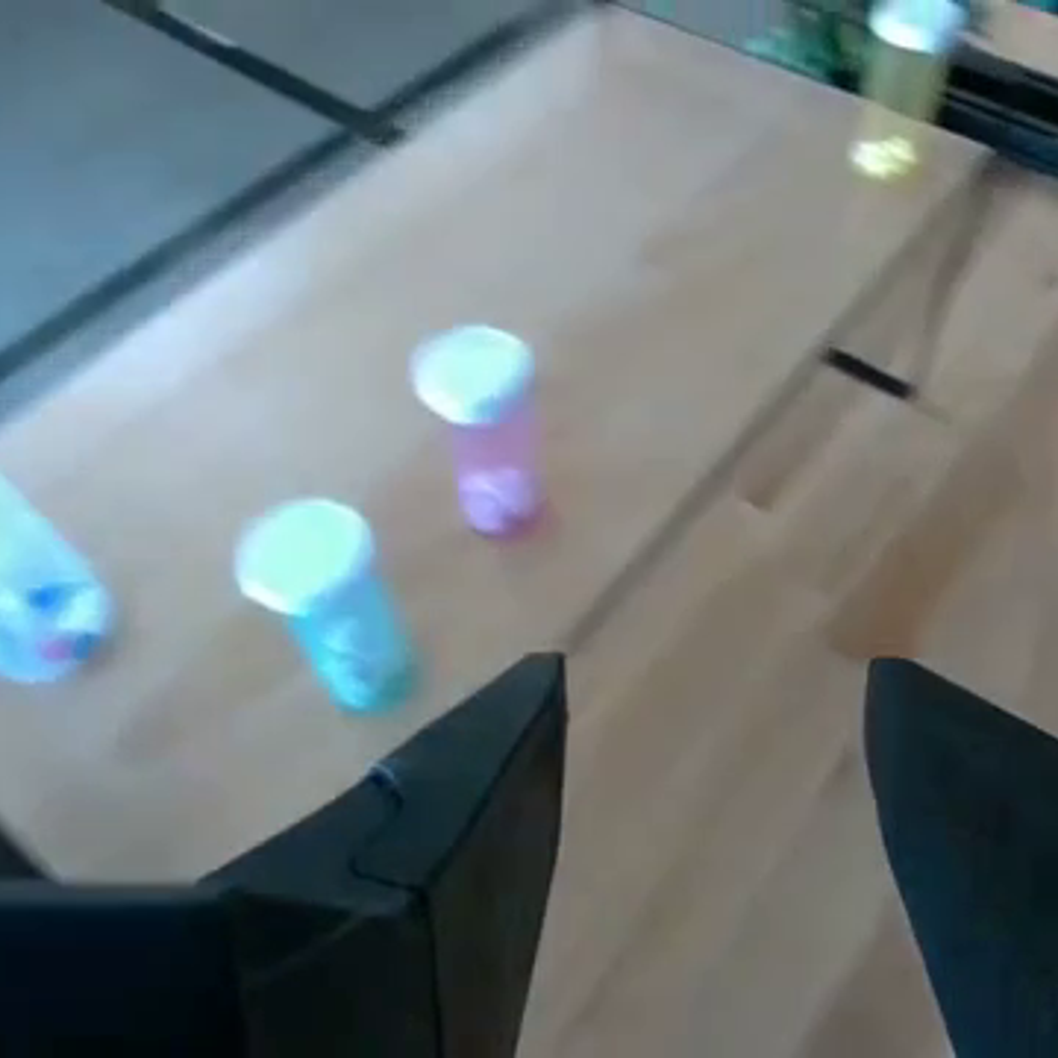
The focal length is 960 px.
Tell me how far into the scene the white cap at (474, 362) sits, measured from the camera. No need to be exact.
Somewhere near 0.24 m.
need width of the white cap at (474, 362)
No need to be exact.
Around 0.03 m across.
